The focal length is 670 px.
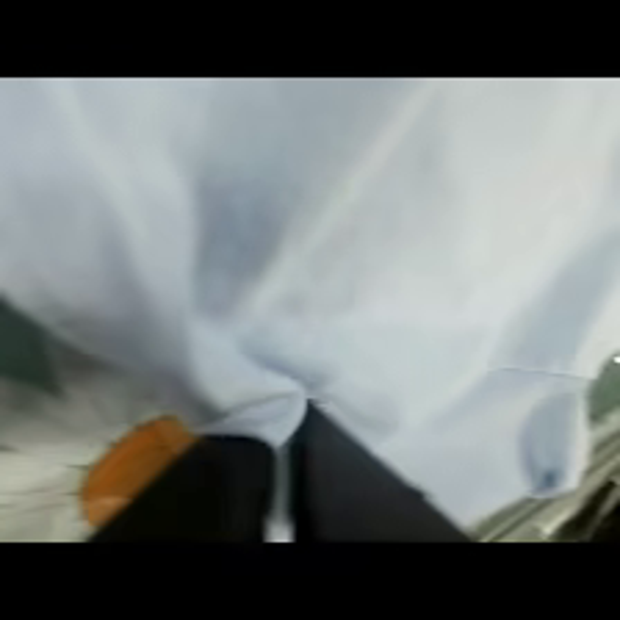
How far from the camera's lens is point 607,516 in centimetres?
58.0

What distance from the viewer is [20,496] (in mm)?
144

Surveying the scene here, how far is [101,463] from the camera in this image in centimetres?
15.3

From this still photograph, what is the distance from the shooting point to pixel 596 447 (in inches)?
19.09

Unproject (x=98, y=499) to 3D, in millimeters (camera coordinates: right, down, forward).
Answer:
(-45, 42, 157)

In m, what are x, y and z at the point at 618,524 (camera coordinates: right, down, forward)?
(0.285, 0.176, 0.576)

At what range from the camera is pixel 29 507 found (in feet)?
0.482

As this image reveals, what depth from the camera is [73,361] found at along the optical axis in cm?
13.3

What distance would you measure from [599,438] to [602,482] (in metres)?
0.092

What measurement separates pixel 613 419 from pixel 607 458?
0.205ft

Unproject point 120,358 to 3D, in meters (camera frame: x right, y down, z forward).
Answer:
(-0.035, 0.008, 0.140)

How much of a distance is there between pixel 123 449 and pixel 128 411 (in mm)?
11

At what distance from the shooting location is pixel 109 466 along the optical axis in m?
0.154

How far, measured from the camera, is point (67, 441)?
0.469 feet

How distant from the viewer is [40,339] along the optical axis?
0.125 meters
